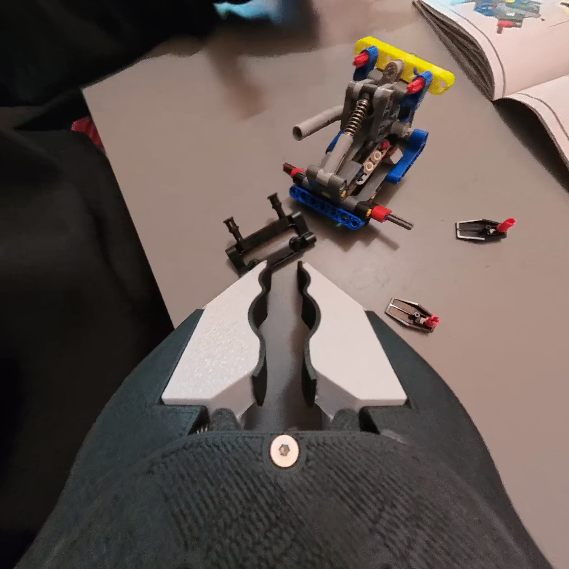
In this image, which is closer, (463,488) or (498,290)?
(463,488)

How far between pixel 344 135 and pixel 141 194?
15.7cm

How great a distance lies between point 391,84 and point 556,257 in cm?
14.5

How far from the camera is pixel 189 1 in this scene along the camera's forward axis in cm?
21.2

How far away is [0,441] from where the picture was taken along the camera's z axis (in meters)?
0.116

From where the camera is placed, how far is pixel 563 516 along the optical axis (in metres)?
0.114

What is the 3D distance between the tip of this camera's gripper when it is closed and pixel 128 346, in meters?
0.116

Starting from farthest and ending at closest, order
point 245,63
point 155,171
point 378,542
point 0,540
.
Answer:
point 245,63, point 155,171, point 0,540, point 378,542

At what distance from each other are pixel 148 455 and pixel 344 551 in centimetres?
4.2

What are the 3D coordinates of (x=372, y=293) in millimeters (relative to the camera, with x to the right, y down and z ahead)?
(56, 6, 152)

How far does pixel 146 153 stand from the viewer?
19.9 cm

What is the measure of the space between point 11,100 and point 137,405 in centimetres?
34.1

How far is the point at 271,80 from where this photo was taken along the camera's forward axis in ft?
0.692

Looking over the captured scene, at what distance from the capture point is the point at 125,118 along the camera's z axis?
213mm

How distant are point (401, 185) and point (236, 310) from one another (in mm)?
152

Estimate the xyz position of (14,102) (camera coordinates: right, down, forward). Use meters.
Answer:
(-0.256, -0.173, 0.226)

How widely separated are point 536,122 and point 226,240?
0.243 metres

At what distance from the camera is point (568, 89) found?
0.162 metres

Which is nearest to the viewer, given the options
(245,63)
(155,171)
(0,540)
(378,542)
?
(378,542)

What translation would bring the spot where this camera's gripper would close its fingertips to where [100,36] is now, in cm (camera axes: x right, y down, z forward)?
(-16.4, -20.7, 6.0)

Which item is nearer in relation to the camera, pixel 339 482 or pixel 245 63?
pixel 339 482

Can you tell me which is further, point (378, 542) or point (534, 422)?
point (534, 422)

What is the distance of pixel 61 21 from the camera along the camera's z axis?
0.651ft

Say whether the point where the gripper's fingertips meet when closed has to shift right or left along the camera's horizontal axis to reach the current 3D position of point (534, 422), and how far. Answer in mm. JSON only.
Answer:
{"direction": "right", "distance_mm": 131}

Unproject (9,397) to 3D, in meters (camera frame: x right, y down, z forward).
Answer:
(-0.137, 0.056, 0.119)

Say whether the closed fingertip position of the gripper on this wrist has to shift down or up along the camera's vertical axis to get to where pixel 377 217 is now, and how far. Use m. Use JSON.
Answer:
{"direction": "up", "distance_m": 0.025}

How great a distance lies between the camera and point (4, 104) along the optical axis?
0.228m
